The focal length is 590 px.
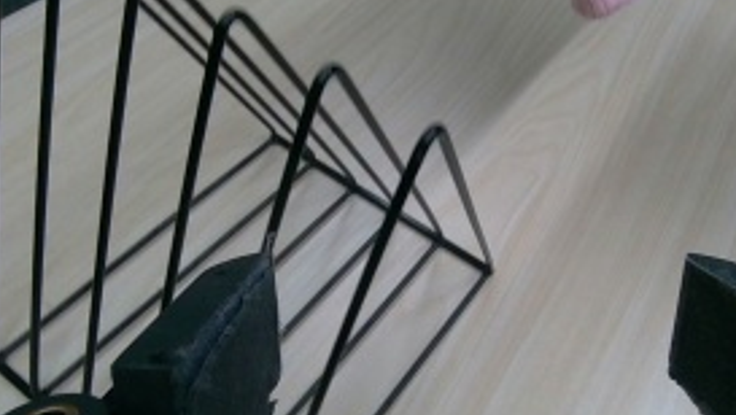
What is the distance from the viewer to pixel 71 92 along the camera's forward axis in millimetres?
404

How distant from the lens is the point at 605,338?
29.8 centimetres

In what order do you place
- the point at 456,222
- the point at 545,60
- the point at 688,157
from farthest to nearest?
the point at 545,60 → the point at 688,157 → the point at 456,222

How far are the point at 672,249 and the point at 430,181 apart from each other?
0.15 m

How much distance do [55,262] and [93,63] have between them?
162 millimetres

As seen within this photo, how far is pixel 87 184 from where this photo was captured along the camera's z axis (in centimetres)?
35.6

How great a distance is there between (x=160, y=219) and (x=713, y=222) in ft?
1.09

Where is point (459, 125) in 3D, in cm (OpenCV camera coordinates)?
(6.2, -5.5, 39.4)

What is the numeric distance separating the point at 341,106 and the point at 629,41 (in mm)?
242

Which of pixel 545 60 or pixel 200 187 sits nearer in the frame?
pixel 200 187

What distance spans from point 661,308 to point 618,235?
0.05 meters

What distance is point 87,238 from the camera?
1.091 ft

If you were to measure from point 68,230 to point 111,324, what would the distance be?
67 millimetres

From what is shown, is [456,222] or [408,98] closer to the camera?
[456,222]

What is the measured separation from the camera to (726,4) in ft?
1.64

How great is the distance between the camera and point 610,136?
0.39 meters

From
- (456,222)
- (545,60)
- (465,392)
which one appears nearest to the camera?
(465,392)

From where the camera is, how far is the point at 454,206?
0.35 meters

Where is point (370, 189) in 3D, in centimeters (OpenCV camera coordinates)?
(0.3, -1.0, 35.8)

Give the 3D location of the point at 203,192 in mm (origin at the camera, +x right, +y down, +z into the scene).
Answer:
(-93, -8, 350)

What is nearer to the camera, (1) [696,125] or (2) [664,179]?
(2) [664,179]

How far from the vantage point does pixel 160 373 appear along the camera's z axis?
0.217ft

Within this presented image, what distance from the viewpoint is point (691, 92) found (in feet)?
1.39
